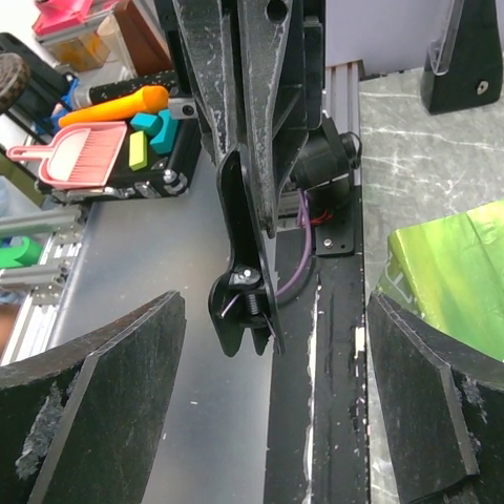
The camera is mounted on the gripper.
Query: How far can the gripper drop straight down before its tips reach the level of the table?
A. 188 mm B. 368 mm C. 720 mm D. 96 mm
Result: B
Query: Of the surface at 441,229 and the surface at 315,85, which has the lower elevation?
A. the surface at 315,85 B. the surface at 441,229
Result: B
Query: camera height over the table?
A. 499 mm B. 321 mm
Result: A
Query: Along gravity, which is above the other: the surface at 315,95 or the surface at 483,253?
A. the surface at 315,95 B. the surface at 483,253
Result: A
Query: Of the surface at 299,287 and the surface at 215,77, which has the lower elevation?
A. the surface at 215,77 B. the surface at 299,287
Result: B
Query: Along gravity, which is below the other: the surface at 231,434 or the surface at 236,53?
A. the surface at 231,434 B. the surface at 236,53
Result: A
